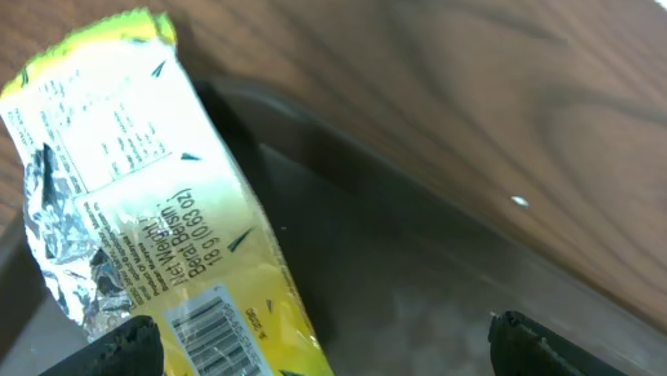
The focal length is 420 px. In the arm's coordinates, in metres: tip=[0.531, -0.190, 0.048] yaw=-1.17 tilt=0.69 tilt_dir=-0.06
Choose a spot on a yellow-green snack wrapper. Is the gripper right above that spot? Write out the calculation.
Yellow-green snack wrapper: at (155, 209)
Going straight down, the gripper lands at: (285, 318)
Gap right in the image ~ -0.038 m
Gap up in the image ~ 0.029 m
Image right, in the arm's axes = (cos(yaw), sin(yaw)) = (cos(-1.17), sin(-1.17)) = (0.390, -0.921)
Image up, in the arm's axes = (-sin(yaw), cos(yaw)) = (0.921, 0.390)
Move = gap right * image right + gap up * image up = -0.038 * (0.390, -0.921) + 0.029 * (0.921, 0.390) = (0.012, 0.046) m
Target = tip + move = (0.531, -0.190) + (0.012, 0.046) = (0.543, -0.144) m
Length of the move = sqrt(0.012**2 + 0.046**2) = 0.048 m
Lined up (within 0.02 m)? 0.048 >= 0.02, so no
